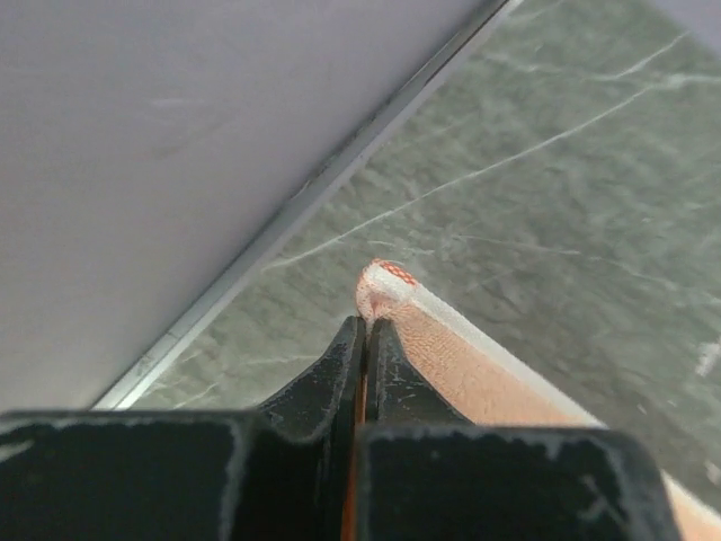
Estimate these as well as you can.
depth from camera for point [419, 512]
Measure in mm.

30 millimeters

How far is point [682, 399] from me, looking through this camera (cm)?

32.0 centimeters

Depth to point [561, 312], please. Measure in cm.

33.2 centimeters

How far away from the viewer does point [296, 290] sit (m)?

0.333 meters

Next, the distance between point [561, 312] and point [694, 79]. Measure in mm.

227 millimeters

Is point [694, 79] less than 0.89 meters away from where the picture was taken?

Yes

